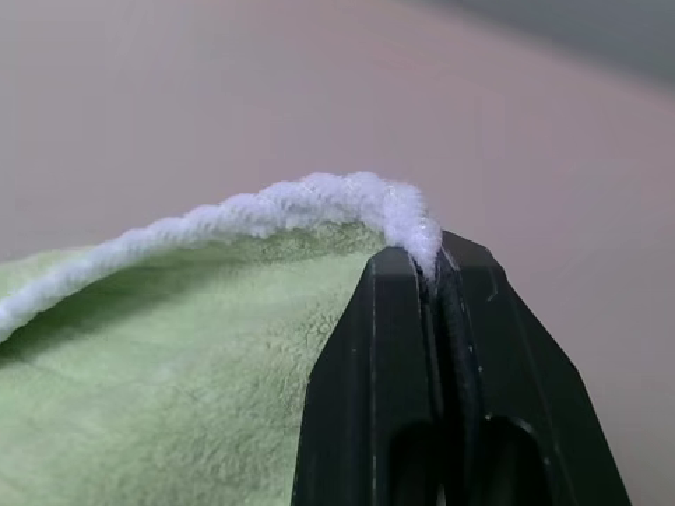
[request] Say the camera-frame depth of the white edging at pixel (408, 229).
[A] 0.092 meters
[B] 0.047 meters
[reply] A
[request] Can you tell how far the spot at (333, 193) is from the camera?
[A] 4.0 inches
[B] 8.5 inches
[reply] A
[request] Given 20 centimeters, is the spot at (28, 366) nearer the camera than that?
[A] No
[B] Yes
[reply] B
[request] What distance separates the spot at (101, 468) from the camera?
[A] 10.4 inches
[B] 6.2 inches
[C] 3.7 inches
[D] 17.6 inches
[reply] C
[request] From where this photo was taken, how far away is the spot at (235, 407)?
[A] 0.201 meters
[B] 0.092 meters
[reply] B
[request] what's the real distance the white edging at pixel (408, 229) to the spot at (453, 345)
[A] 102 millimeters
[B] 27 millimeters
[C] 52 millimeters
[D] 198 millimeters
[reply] B
